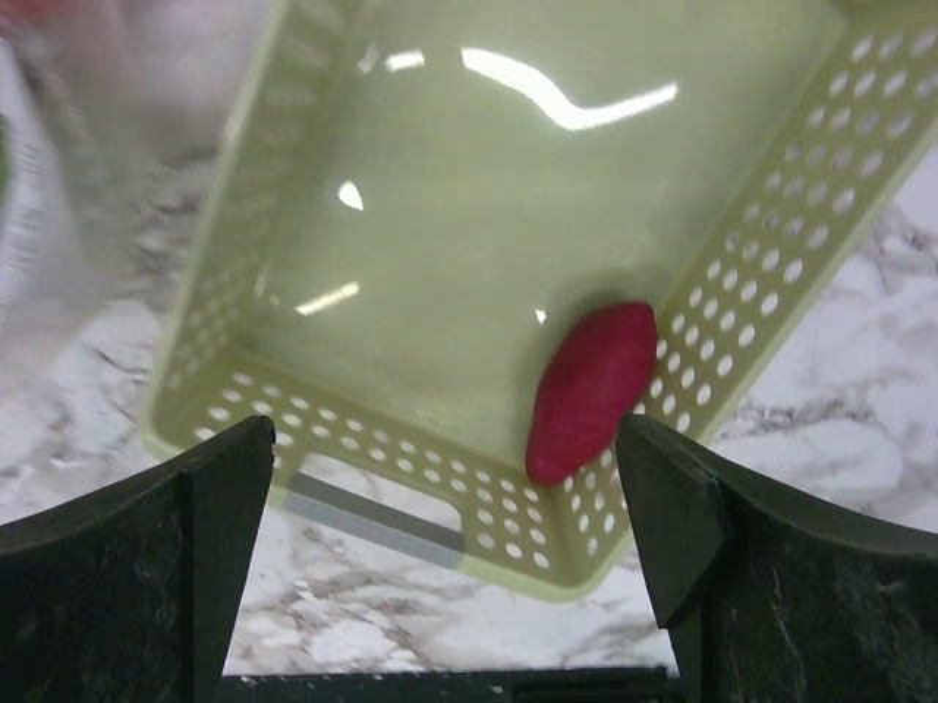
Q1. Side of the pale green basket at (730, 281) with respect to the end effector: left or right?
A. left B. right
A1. B

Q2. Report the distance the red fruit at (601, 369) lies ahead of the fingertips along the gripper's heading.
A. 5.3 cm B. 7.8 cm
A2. B

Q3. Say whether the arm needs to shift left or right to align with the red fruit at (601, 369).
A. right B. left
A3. A

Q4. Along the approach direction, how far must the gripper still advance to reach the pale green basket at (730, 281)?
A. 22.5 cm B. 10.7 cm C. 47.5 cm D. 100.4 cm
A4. B

